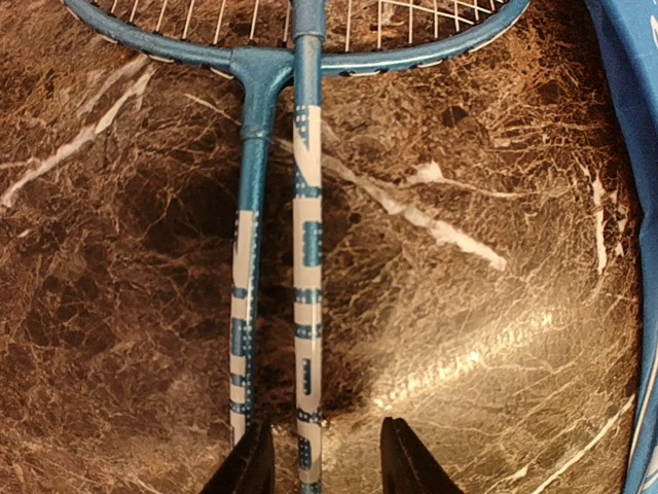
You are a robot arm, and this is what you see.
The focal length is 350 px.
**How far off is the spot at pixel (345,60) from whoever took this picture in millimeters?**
Seen from the camera, the spot at pixel (345,60) lies at a depth of 88 millimetres.

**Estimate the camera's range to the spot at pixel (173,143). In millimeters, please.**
The distance between the lens and the spot at pixel (173,143) is 96 millimetres.

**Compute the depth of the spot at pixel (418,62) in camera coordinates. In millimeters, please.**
From where the picture was taken, the spot at pixel (418,62) is about 91 millimetres away.

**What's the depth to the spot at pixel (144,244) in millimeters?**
The estimated depth of the spot at pixel (144,244) from the camera is 97 millimetres.

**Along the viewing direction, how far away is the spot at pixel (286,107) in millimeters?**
From where the picture was taken, the spot at pixel (286,107) is about 98 millimetres away.

